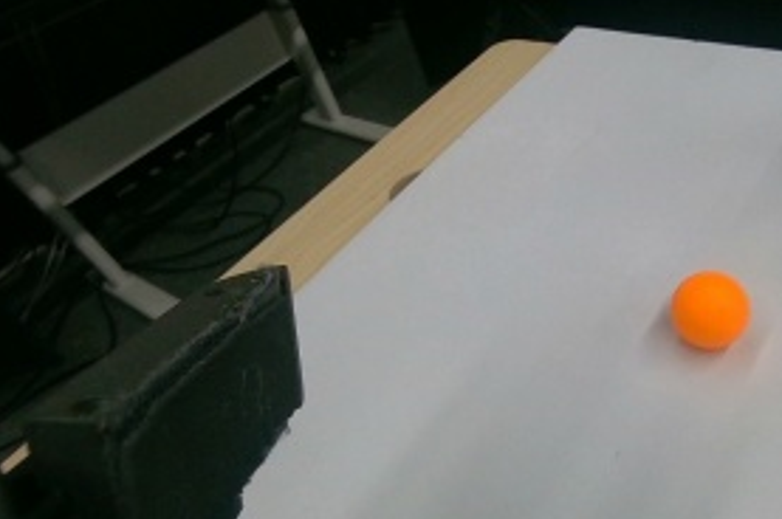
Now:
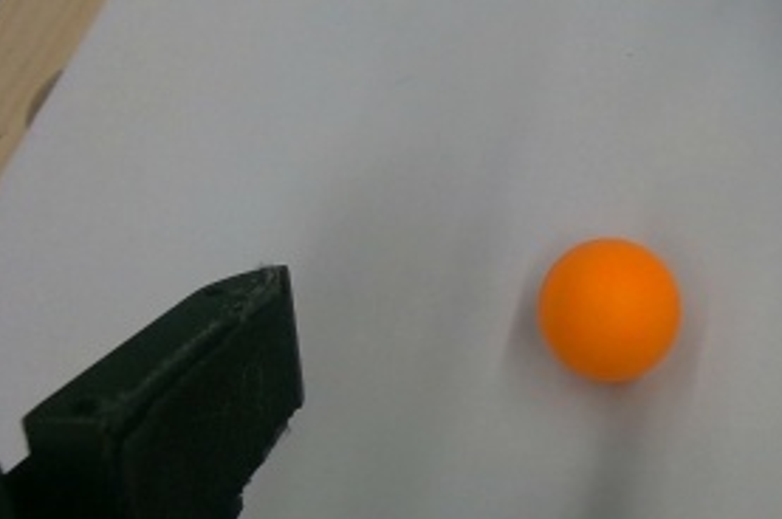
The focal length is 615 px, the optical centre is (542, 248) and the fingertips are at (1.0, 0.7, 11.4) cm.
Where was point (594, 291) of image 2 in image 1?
[698, 293]
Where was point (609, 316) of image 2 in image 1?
[704, 307]
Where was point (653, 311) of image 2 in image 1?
[730, 312]
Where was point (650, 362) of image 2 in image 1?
[725, 343]
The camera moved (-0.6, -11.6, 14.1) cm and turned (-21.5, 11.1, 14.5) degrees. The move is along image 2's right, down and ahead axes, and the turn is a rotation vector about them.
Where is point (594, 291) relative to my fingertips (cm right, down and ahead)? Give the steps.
Same point in image 1: (698, 293)
Lens distortion: small
With the camera's turn undone = (698, 293) rotated by (21.5, -11.1, -14.5) degrees = (557, 33)
Disparity in y = 33 - 291 = -258 px
Pixels from centre = 33 - 248 = -215 px
Depth = (focal length * move down - pixels from centre * move ahead) / disparity = (615 * (-11.6) - (-215) * 14.1) / (-258) = (-7134 - (-3031.5)) / (-258) = -4102.5 / (-258) = 15.9 cm
Right of the camera = (x - centre x) * depth / focal length = (594 - 542) * 15.9 / 615 = 1.3 cm
Down from the camera = (y - centre y) * depth / focal length = (291 - 248) * 15.9 / 615 = 1.1 cm
From the fingertips = (right, down, depth) - fingertips = (1.3, 1.1, 15.9) - (1.0, 0.7, 11.4) = (0.3, 0.4, 4.5) cm
Between the fingers? no
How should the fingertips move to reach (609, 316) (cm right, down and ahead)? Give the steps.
Same point in image 1: (704, 307)
Lens distortion: small
With the camera's turn undone = (704, 307) rotated by (21.5, -11.1, -14.5) degrees = (565, 46)
Disparity in y = 46 - 316 = -270 px
Pixels from centre = 46 - 248 = -202 px
Depth = (focal length * move down - pixels from centre * move ahead) / disparity = (615 * (-11.6) - (-202) * 14.1) / (-270) = (-7134 - (-2848.2)) / (-270) = -4285.8 / (-270) = 15.9 cm
Right of the camera = (x - centre x) * depth / focal length = (609 - 542) * 15.9 / 615 = 1.7 cm
Down from the camera = (y - centre y) * depth / focal length = (316 - 248) * 15.9 / 615 = 1.8 cm
From the fingertips = (right, down, depth) - fingertips = (1.7, 1.8, 15.9) - (1.0, 0.7, 11.4) = (0.7, 1.1, 4.5) cm
Between the fingers? no
